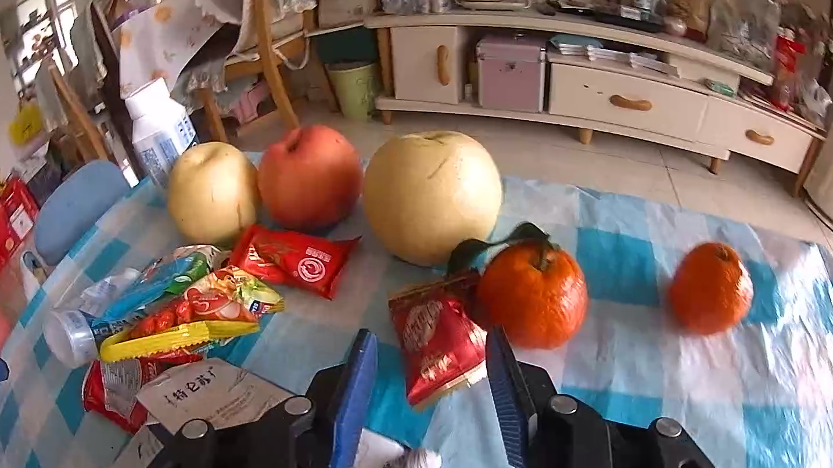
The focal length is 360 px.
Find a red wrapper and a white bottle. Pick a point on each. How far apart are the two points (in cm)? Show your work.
Red wrapper: at (286, 258), depth ≈ 20.0 cm
White bottle: at (163, 129), depth ≈ 21.7 cm
Offset across the image ≈ 16.6 cm
Depth offset = 21.7 - 20.0 = 1.7 cm
Straight-line distance = sqrt(offset across the image^2 + depth offset^2) = sqrt(16.6^2 + 1.7^2) = 16.7 cm
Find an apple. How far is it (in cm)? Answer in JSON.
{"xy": [308, 173], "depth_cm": 21.6}
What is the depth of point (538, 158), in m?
1.116
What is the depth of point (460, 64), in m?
1.108
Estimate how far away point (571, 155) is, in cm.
111.2
